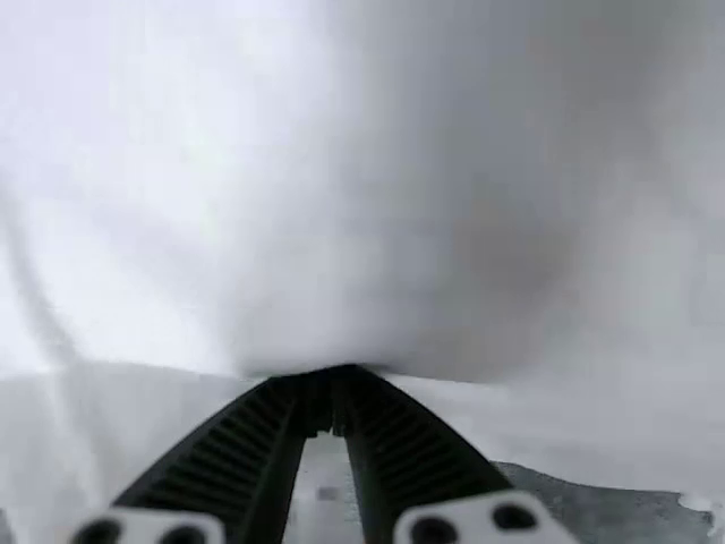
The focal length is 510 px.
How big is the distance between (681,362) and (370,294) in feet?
0.304

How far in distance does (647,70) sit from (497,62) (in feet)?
0.102

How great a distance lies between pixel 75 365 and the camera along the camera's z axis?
152 millimetres

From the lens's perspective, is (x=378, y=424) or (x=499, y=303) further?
(x=499, y=303)

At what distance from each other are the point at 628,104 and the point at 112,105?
0.110 m

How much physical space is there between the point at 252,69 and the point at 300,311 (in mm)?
63

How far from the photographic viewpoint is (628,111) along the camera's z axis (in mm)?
111

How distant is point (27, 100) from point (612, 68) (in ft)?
0.403

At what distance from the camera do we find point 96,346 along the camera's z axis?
148mm

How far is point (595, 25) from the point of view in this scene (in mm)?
101

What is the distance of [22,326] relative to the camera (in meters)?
0.145

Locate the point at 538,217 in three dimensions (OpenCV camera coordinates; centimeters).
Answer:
(4.6, -1.2, 12.5)

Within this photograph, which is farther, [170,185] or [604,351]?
[604,351]

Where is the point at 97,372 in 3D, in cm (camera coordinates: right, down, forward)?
(-7.4, 3.1, 15.3)

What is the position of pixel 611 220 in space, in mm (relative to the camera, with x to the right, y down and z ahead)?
(63, -11, 126)

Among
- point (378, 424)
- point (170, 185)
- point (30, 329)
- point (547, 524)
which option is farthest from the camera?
point (30, 329)

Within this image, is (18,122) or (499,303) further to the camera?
(499,303)

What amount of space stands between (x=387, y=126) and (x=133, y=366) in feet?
0.331

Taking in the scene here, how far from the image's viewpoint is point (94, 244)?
13.0cm

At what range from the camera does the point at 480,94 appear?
0.109 meters

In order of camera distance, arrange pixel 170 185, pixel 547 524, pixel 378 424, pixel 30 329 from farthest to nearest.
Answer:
pixel 30 329 > pixel 170 185 > pixel 378 424 > pixel 547 524

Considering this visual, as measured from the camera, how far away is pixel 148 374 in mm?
153

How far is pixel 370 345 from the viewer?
14.6 cm
